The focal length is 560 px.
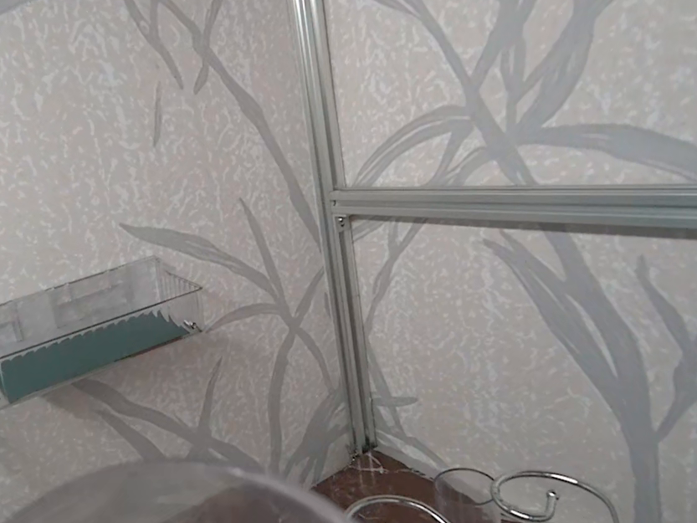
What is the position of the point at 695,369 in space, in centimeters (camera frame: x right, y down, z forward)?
(31.1, 10.2, 67.6)

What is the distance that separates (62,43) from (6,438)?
1.496ft

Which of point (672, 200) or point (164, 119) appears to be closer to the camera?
point (672, 200)

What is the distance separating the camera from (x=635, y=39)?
634 mm

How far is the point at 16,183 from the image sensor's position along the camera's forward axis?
23.07 inches

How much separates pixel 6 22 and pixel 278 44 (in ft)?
1.24

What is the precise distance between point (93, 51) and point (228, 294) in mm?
357

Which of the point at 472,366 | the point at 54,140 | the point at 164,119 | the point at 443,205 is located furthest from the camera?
the point at 472,366

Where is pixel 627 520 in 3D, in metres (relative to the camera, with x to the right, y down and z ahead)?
(0.299, 0.281, 0.765)

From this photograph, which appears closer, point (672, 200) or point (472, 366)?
point (672, 200)

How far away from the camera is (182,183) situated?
0.74m

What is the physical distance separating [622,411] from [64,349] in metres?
0.62

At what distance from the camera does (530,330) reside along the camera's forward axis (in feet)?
2.55

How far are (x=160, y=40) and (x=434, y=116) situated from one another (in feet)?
1.15

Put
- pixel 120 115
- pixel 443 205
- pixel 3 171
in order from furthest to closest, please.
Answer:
1. pixel 443 205
2. pixel 120 115
3. pixel 3 171

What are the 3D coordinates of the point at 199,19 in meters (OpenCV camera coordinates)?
(-0.196, -0.296, 0.741)

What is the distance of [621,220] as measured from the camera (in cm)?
63.5

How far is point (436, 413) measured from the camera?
0.92m

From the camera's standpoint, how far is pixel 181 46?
72.6cm

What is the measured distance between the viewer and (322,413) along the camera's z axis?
974 mm

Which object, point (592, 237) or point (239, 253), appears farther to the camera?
point (239, 253)

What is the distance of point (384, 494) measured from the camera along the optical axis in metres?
0.87

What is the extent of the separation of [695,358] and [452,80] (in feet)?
1.19
